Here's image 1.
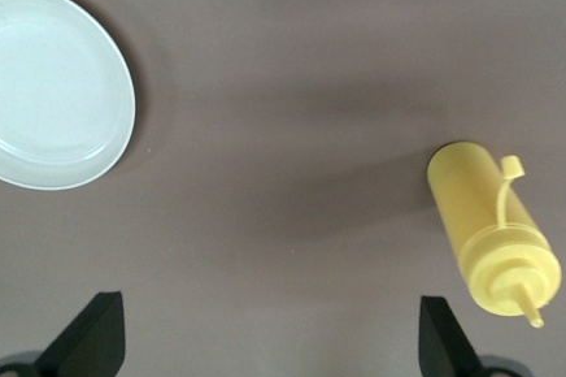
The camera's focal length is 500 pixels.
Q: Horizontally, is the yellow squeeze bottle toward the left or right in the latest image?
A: right
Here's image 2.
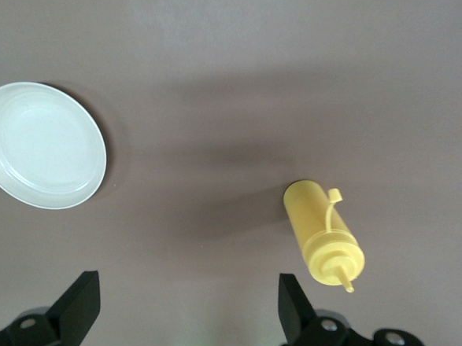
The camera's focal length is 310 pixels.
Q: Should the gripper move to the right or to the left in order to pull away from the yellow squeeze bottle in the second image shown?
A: left
